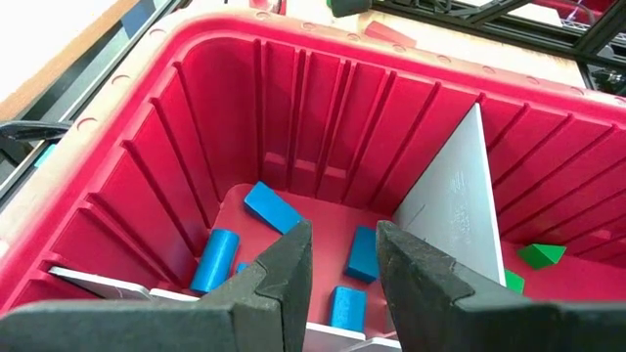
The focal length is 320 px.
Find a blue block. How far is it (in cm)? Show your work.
Pixel: (266, 204)
Endpoints: (263, 220), (281, 198)
Size in the image = √((281 − 263)² + (220 − 198)²) = 28 px
Actual size ≈ 3.2 cm
Depth = focal length × actual size / size in the image = 320 × 3.2 / 28 = 36.6 cm
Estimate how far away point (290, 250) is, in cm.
8.0
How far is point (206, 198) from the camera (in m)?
0.31
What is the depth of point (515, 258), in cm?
37.6
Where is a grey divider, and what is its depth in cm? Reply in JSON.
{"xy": [446, 209], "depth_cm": 23.4}
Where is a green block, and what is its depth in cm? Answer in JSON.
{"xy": [542, 255], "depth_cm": 35.5}
